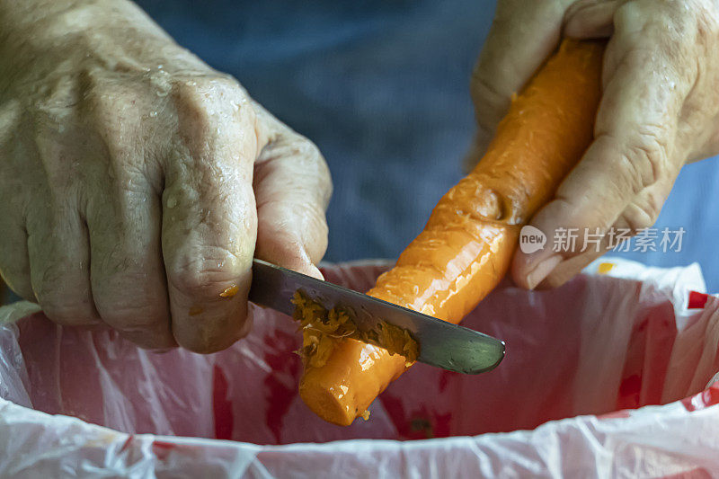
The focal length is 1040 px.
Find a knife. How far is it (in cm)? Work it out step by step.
Position in the image: (375, 311)
Endpoints: (252, 273), (501, 359)
Size in pixels = sqrt((501 - 252)**2 + (359 - 273)**2) = 263 px
Real size ~ 6.6 cm
Distance = focal length * real size / size in pixels = 1040 * 6.6 / 263 = 26.1 cm
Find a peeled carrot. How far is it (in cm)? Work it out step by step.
Position in the image: (472, 226)
Endpoints: (326, 420), (601, 45)
Size in pixels = sqrt((601 - 326)**2 + (420 - 45)**2) = 465 px
Real size ~ 14.3 cm
Distance = focal length * real size / size in pixels = 1040 * 14.3 / 465 = 32.0 cm
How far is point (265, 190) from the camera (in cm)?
31.0
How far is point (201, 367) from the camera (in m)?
0.353
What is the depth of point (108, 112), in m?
0.284
